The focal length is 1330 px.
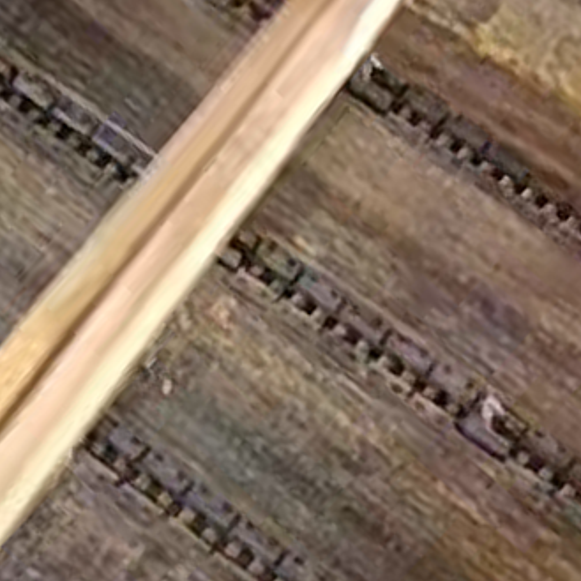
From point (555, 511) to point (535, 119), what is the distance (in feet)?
0.742

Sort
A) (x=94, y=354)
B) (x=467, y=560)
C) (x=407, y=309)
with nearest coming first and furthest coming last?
(x=94, y=354), (x=467, y=560), (x=407, y=309)

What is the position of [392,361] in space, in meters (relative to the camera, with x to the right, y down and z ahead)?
(0.049, 0.034, 0.651)

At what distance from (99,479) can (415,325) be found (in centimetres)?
17.5

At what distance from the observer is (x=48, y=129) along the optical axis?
70.1cm

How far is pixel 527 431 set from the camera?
0.638 meters

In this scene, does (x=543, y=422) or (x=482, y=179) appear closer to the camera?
(x=543, y=422)

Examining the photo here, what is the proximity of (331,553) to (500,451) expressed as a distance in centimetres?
9.8

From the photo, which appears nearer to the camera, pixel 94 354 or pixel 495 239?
pixel 94 354

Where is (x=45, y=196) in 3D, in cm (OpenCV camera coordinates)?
(-12.5, -4.8, 68.1)

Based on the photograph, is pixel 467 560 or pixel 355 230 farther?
pixel 355 230

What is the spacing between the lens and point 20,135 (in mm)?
693

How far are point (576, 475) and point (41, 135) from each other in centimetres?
31.9

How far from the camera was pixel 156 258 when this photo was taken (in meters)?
0.471

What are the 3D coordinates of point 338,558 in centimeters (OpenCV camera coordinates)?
(2.2, 12.0, 59.4)

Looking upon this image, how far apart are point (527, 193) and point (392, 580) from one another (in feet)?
0.756

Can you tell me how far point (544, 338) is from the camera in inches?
26.12

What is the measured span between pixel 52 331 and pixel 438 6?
0.397 m

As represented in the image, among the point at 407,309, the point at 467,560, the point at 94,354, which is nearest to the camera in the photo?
the point at 94,354

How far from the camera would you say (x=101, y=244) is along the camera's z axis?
472mm

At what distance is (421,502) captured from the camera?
2.012 ft

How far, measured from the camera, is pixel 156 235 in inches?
18.71

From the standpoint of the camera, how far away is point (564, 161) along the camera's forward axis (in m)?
0.728
